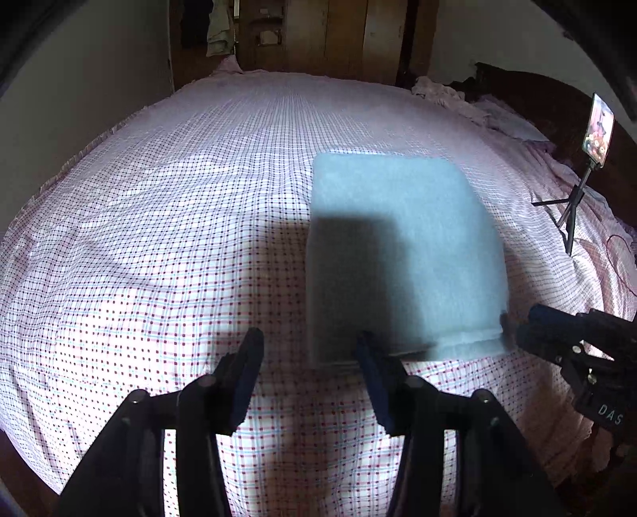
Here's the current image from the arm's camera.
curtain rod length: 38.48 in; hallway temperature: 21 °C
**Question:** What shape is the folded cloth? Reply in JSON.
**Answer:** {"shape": "roughly rectangular, with rounded corners"}

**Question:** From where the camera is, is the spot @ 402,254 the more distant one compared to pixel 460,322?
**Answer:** Yes.

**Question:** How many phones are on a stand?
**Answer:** Just one

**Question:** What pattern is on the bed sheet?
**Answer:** The bed sheet has a small checked pattern.

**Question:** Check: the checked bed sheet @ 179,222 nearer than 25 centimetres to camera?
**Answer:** Yes.

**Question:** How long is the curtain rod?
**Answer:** 38.48 in

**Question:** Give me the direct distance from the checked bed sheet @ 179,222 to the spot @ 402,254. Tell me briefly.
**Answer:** 18.9 centimetres or so.

